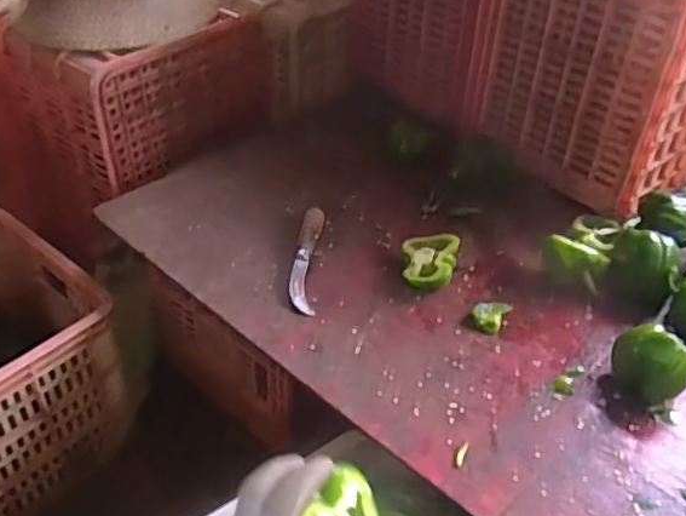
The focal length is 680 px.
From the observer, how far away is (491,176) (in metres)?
1.010

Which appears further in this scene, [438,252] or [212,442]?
[212,442]

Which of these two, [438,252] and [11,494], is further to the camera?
[11,494]

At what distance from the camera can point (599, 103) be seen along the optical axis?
0.931 metres

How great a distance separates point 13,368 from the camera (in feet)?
2.709

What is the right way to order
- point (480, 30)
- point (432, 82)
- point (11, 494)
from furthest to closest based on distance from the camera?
point (432, 82), point (480, 30), point (11, 494)

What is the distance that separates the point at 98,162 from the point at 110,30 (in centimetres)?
21.4

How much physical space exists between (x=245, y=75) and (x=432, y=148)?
41.3 cm

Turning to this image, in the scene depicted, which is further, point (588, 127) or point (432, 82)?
point (432, 82)

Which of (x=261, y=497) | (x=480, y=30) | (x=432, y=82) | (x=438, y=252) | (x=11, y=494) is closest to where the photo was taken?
(x=261, y=497)

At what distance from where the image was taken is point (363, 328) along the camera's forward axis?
2.584 feet

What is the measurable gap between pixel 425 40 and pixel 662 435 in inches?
29.49

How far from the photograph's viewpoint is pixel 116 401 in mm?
1019

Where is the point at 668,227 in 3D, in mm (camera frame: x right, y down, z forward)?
(420, -40, 879)

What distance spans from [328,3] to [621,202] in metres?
0.721

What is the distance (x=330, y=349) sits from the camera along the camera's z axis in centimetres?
76.0

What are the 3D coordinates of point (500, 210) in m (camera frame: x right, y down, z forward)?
(0.229, -0.070, 0.991)

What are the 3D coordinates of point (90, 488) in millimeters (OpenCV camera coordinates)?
(-379, 346, 1011)

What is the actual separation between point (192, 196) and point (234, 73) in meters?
0.354

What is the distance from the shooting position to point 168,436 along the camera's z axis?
103.5 cm

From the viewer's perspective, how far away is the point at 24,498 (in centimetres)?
96.1

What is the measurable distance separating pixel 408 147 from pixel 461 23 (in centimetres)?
20.9

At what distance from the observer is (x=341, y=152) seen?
44.24 inches
